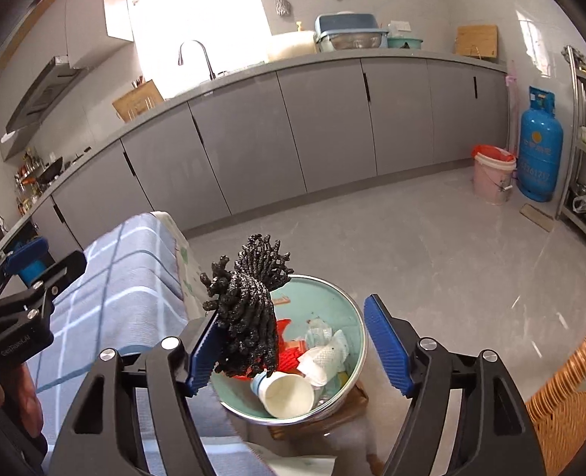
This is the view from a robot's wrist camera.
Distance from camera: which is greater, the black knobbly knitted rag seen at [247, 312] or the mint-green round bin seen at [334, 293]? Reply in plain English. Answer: Between the black knobbly knitted rag seen at [247, 312] and the mint-green round bin seen at [334, 293], the one lying at greater depth is the mint-green round bin.
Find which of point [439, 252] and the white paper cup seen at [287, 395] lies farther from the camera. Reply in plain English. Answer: Between the white paper cup seen at [287, 395] and point [439, 252], the one that lies farther from the camera is point [439, 252].
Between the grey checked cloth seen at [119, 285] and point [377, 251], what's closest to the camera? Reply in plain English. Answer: Between the grey checked cloth seen at [119, 285] and point [377, 251], the lens is nearest to the grey checked cloth seen at [119, 285].
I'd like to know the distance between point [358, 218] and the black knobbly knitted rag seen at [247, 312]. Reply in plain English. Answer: Measured in 3D, the distance from point [358, 218] to the black knobbly knitted rag seen at [247, 312] is 1040 millimetres.
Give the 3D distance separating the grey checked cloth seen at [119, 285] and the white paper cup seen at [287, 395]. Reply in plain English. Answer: The direct distance between the grey checked cloth seen at [119, 285] and the white paper cup seen at [287, 395] works out to 283 millimetres.
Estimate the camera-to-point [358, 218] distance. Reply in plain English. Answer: Measured from the camera, point [358, 218] is 1079 millimetres away.
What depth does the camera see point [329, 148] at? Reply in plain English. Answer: Looking through the camera, point [329, 148] is about 1092 millimetres away.
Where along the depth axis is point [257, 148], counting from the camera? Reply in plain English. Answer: Measured from the camera, point [257, 148] is 1050 millimetres away.
